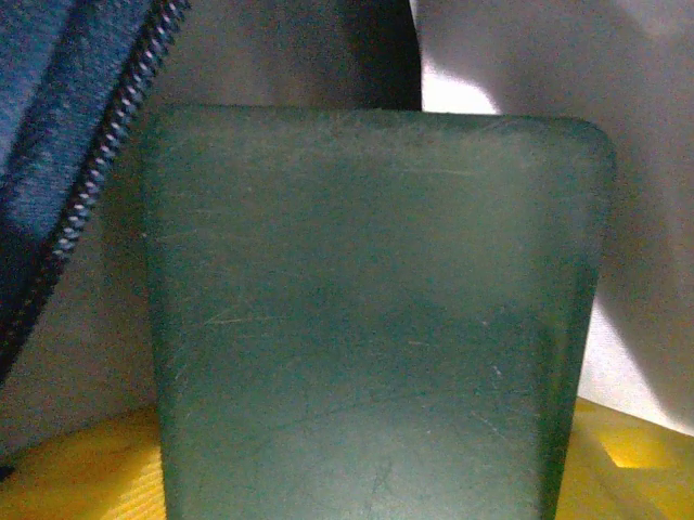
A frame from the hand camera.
Depth reading at the spot at (407, 497)? Roughly is fine. Tell me briefly.
I'd say 6cm.
Could you check if the spot at (380, 275) is closer to the camera than 13cm? Reply YES or NO.
YES
Depth reading at the spot at (162, 174)? Roughly is fine. Tell me briefly.
The camera is 6cm from the spot at (162, 174).
What's the range from the camera to the spot at (175, 342)? Roughly is fine. Tell me briefly.
6cm from the camera.
Tell me how far into the scene the spot at (438, 446) sits, measured from the camera. Roughly is fine. Tell me briefly.
Looks like 6cm.
How far are the spot at (407, 497) and the spot at (380, 275) from each other? Roughly is fine. Tell me briefly.
Roughly 3cm in a straight line.
